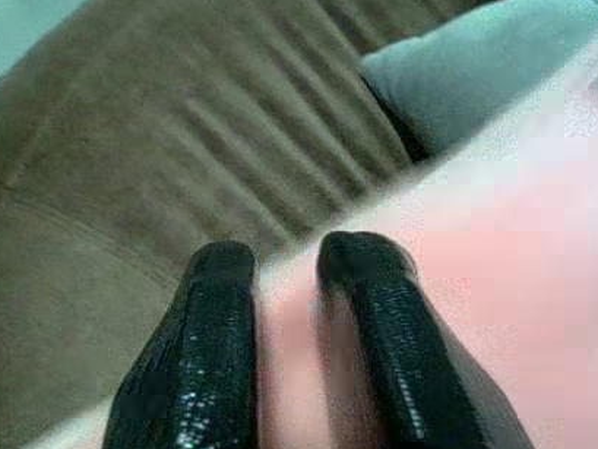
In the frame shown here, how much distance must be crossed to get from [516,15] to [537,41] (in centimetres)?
3.3

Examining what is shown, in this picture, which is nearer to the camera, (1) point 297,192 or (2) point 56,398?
(2) point 56,398

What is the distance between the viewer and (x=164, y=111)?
0.443 metres

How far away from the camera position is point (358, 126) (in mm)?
530

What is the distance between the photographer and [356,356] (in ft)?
0.236

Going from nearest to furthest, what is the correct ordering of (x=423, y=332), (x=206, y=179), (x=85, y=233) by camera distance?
1. (x=423, y=332)
2. (x=85, y=233)
3. (x=206, y=179)

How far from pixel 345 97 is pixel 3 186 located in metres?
0.290

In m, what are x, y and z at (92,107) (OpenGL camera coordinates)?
(-0.151, 0.085, -0.425)

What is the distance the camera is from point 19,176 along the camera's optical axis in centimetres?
38.1

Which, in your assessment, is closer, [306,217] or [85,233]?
[85,233]

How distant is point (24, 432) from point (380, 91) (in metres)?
0.390

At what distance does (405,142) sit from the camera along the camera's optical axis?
548 millimetres

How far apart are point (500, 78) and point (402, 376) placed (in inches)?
17.54

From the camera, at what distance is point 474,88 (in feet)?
1.569

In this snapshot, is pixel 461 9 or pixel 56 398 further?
pixel 461 9

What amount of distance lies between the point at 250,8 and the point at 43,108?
194mm

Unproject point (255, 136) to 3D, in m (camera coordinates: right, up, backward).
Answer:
(-0.035, 0.069, -0.473)

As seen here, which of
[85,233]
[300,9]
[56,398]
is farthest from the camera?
[300,9]

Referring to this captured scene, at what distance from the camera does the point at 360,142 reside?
529 mm

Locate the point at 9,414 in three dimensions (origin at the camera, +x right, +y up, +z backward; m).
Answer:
(-0.141, -0.093, -0.284)

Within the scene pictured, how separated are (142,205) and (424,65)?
0.262 meters

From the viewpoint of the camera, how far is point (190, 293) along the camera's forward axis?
0.082 meters

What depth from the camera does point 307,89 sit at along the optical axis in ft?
1.666
